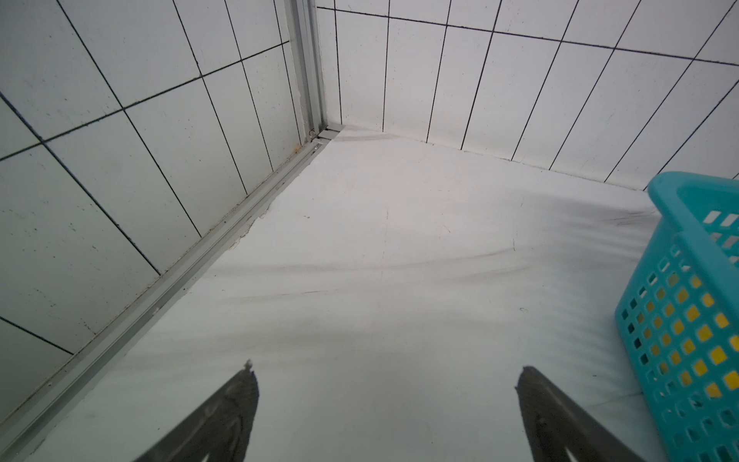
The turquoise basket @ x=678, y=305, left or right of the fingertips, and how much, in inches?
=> 6.9 in right
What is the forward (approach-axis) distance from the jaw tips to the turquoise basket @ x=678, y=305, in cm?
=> About 5.5 cm
